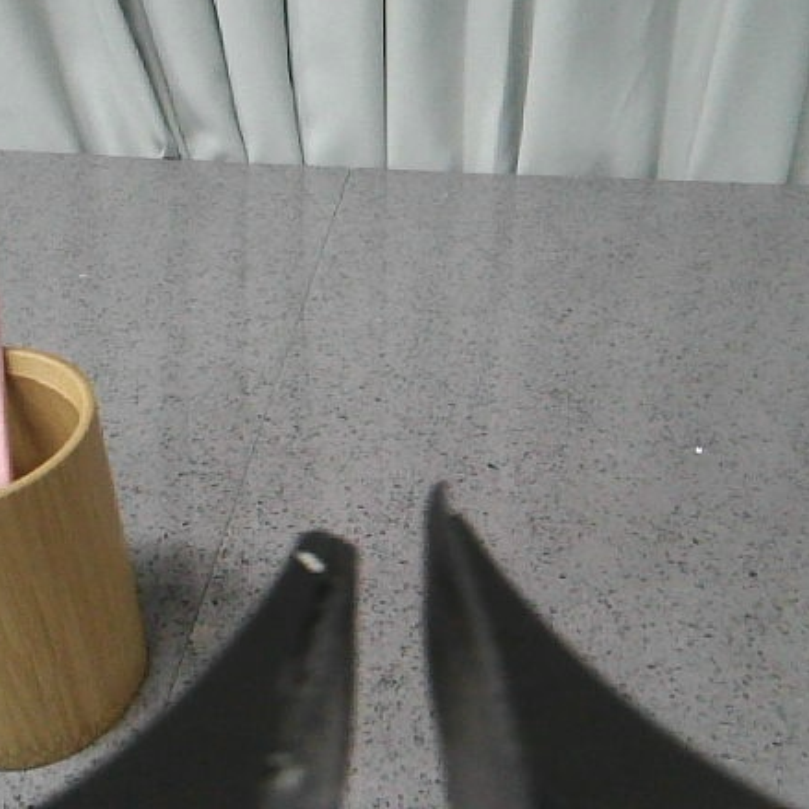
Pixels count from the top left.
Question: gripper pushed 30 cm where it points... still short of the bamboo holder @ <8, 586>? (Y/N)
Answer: N

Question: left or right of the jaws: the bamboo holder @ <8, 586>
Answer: left

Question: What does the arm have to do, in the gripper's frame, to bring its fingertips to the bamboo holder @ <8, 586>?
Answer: left: 11.4 cm, down: 9.6 cm, forward: 13.7 cm

